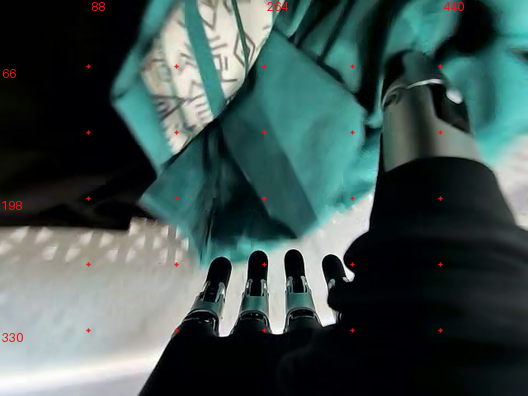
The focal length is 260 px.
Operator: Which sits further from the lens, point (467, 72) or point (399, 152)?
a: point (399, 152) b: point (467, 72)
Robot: b
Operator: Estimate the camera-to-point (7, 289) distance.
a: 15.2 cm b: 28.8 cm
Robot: a
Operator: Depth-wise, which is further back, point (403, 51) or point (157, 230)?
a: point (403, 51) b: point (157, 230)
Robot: b
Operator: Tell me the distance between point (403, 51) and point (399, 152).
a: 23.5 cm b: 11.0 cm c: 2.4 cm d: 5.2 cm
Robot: d
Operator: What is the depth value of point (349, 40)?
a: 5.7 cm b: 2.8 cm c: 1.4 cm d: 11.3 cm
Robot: d
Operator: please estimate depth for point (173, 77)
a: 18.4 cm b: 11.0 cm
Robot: b
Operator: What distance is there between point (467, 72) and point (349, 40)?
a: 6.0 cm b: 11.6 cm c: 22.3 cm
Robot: a
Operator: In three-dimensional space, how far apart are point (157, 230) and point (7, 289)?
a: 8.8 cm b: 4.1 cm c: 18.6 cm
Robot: a
